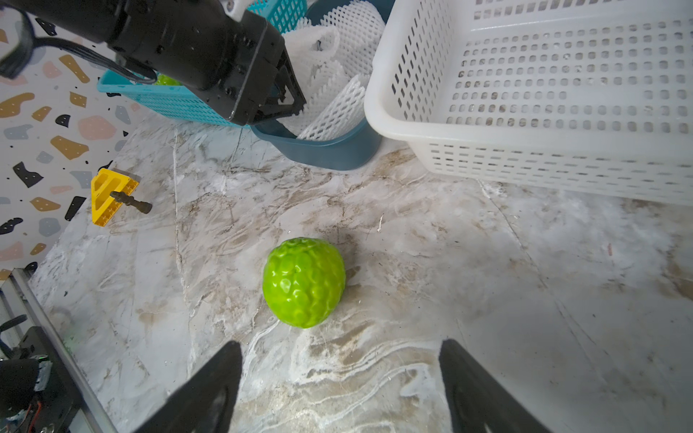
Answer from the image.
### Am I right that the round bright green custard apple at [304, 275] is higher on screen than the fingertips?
Yes.

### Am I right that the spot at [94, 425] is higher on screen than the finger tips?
No.

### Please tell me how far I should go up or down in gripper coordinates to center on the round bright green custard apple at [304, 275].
The up/down offset of the round bright green custard apple at [304, 275] from the tool axis, in gripper coordinates, is 0.038 m down.

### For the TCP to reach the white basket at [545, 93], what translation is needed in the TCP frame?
Move the gripper 0.197 m to the right, 0.081 m up and 0.201 m forward.

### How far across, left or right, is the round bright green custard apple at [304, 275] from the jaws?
My estimate is 0.031 m to the left.

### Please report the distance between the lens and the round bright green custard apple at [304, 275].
Roughly 0.191 m from the viewpoint.

